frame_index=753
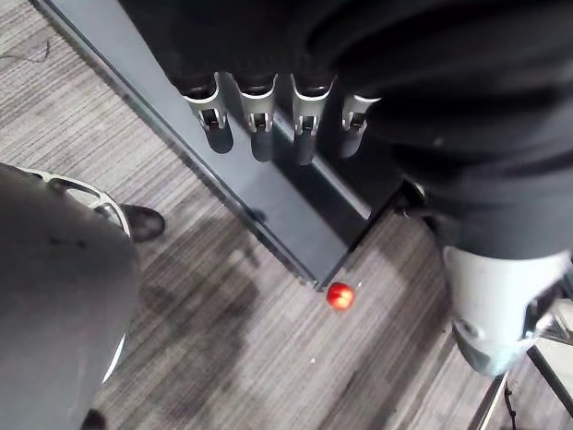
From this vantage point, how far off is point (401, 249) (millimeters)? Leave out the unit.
765
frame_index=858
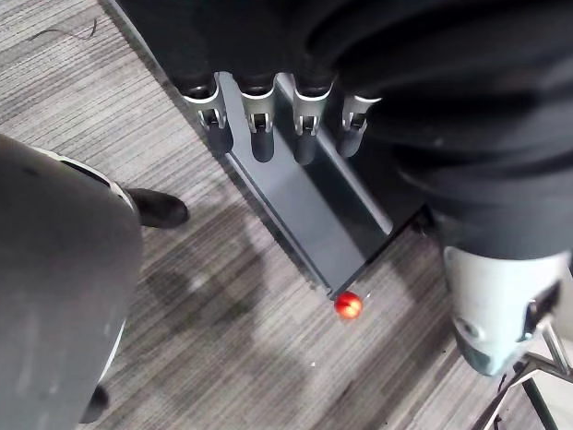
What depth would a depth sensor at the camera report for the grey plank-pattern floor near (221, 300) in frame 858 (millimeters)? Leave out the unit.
595
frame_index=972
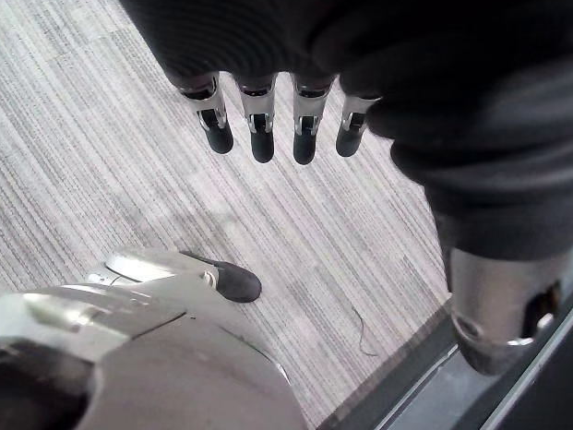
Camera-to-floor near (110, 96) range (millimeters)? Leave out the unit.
557
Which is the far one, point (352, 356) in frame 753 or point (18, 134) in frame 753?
point (352, 356) in frame 753
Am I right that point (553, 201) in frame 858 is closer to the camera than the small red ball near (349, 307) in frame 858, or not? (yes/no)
Yes.
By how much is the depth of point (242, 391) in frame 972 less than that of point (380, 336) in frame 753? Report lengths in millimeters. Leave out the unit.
607
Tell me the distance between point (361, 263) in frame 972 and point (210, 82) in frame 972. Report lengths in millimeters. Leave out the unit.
556
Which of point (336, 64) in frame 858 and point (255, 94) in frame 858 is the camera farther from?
point (255, 94) in frame 858
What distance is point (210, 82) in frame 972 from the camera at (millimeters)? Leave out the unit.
111
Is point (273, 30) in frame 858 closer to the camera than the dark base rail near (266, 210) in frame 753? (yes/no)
Yes.
